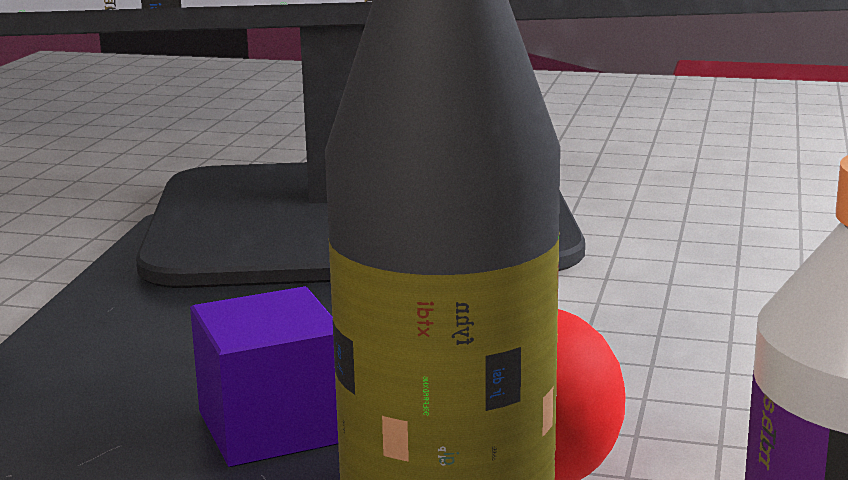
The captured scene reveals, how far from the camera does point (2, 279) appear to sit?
629 mm

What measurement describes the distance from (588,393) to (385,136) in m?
0.138

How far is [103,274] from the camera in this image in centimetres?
62.7

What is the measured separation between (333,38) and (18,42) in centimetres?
398.6

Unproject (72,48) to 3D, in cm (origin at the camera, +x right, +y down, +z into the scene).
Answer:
(-116.2, -63.3, 426.4)

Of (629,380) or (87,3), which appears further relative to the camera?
(87,3)

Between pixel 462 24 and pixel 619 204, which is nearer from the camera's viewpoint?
pixel 462 24

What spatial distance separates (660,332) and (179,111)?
19.07 inches

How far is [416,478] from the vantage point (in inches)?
12.97

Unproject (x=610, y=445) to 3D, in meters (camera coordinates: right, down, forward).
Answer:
(0.061, 0.067, 0.419)

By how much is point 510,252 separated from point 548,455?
65 millimetres

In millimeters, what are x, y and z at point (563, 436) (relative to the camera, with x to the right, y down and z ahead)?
(43, 61, 402)

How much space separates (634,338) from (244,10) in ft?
0.840

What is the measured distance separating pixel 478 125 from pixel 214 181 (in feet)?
1.473

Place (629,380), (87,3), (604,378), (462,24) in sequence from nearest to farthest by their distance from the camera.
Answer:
(462,24) → (604,378) → (629,380) → (87,3)

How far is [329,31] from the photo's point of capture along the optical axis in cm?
66.0

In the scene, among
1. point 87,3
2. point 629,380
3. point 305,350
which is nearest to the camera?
point 305,350

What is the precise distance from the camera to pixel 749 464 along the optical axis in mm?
335

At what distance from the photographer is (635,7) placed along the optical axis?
0.656 m

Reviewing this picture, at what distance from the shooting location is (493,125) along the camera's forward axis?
11.94 inches

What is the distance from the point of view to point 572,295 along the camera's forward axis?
59.6 cm

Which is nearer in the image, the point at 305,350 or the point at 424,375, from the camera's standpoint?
the point at 424,375

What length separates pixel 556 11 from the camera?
2.145 feet
